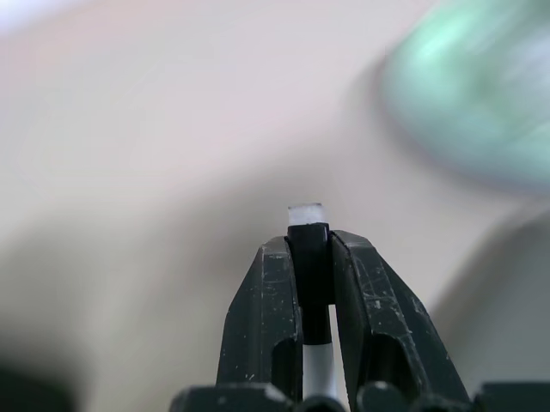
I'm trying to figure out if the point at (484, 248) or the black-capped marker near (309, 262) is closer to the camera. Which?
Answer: black-capped marker near (309, 262)
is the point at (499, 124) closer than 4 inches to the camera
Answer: No.
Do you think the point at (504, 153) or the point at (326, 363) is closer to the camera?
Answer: point at (326, 363)
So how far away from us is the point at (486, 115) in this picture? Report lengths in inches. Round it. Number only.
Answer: 9
